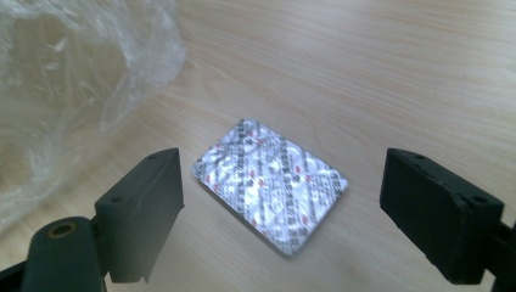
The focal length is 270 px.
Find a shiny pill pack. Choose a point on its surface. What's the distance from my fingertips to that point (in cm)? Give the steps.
Where the fingertips would meet: pixel (278, 161), depth: about 11.2 cm
Shiny pill pack: pixel (271, 183), depth: about 16.3 cm
Ahead = object depth - fingertip depth = 16.3 - 11.2 = 5.1 cm
Right of the fingertips: about 0.0 cm
Down from the fingertips: about 1.6 cm
Straight-line distance = sqrt(ahead^2 + right^2 + down^2) = sqrt(5.1^2 + 0.0^2 + 1.6^2) = 5.3 cm
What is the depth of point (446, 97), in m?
0.193
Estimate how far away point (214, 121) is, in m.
0.208
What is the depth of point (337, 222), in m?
0.152
